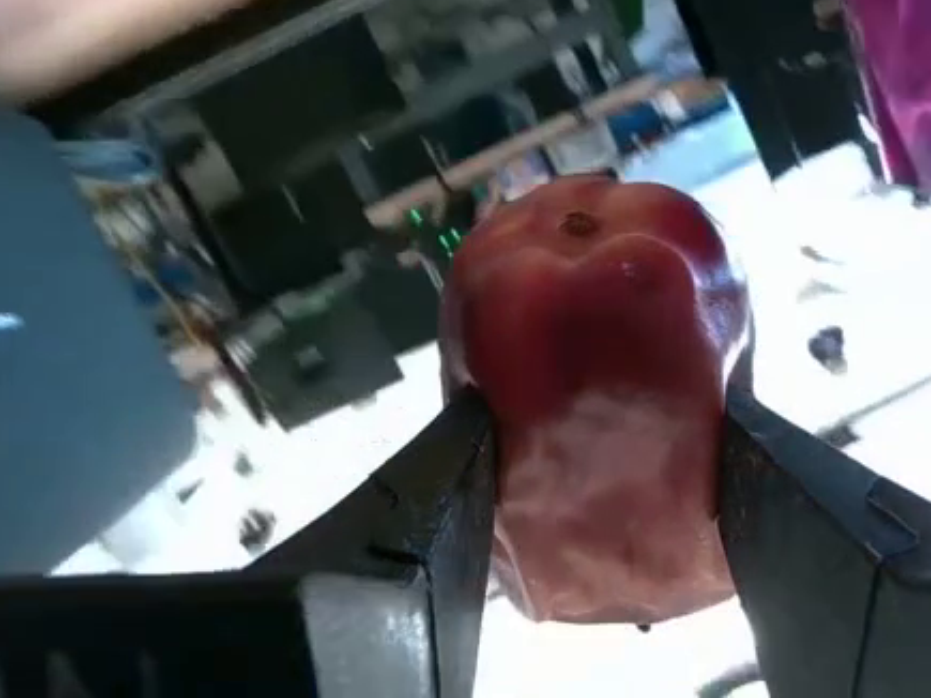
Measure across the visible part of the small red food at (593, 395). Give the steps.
True size ≈ 7.0 cm
Opposite edges: (587, 622), (600, 175)
Apparent size = √((600 - 587)² + (622 - 175)²) = 447 px
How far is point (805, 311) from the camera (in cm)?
319.8
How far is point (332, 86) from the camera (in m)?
2.220
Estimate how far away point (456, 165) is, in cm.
283.4
